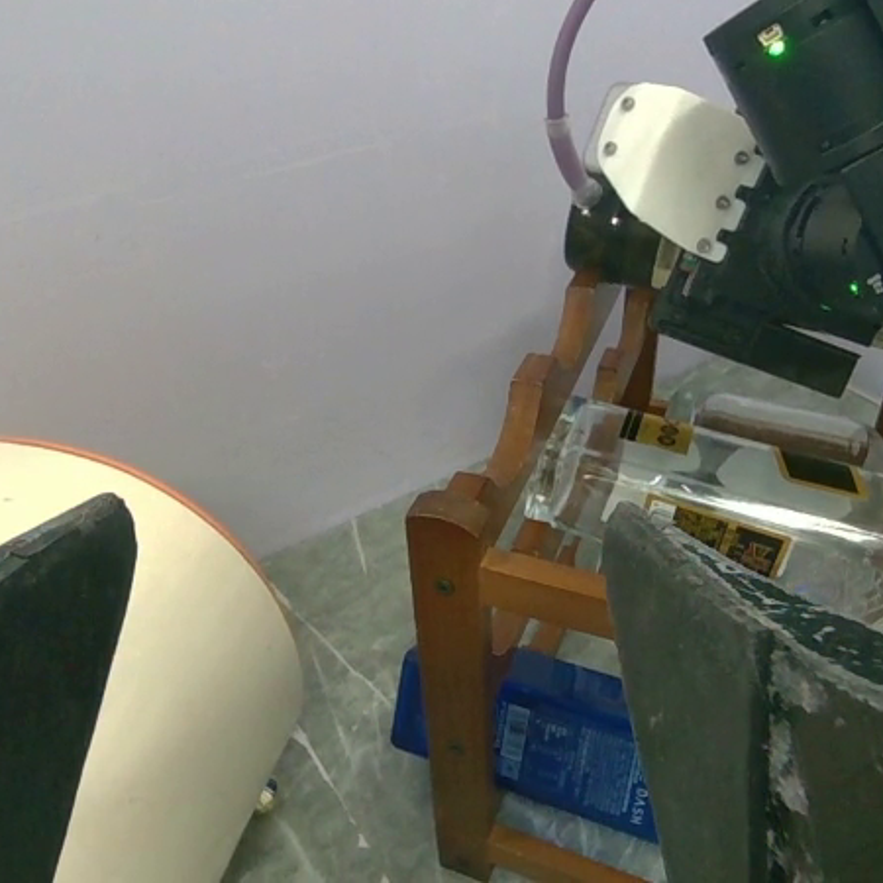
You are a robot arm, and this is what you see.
- fingertip distance (the blue box @ <566, 754>): 0.34 m
- fingertip distance (the bottle @ <815, 520>): 0.34 m
